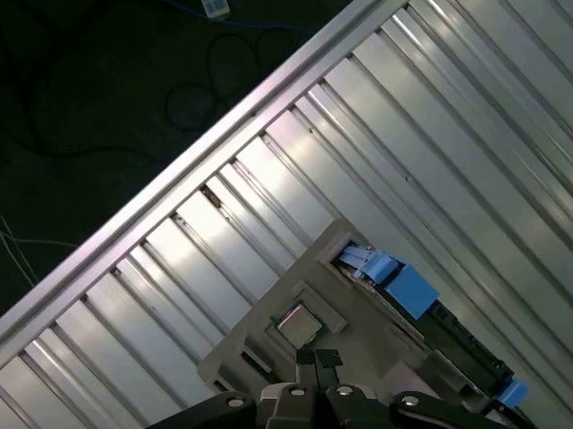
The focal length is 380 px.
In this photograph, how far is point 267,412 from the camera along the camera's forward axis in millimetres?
112

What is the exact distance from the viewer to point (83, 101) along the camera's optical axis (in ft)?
3.957

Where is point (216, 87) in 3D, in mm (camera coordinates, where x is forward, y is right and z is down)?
(1214, -225, -406)

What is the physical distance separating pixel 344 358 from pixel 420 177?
0.196 m

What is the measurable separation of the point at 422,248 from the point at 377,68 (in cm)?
18.8

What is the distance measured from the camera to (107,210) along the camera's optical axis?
119.5cm

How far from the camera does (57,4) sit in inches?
47.45

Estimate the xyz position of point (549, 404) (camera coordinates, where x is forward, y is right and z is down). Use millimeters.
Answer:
(375, 271, 196)

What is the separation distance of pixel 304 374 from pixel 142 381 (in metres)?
0.290

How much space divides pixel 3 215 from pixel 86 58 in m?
0.568

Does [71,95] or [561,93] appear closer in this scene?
[561,93]

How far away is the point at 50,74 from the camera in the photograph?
120.5cm

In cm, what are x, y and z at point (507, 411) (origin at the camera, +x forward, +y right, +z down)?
(34.9, 21.2, 18.8)

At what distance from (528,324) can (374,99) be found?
280 millimetres

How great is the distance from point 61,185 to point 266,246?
1.085 meters

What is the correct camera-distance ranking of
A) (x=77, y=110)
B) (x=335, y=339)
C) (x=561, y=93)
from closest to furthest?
(x=335, y=339) → (x=561, y=93) → (x=77, y=110)

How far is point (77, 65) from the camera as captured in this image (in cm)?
120.8

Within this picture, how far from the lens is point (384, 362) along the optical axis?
365mm

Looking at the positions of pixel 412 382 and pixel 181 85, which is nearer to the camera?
pixel 412 382

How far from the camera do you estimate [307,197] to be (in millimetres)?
377

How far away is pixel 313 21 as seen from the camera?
123.3 centimetres

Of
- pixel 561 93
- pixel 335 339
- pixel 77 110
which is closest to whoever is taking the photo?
pixel 335 339
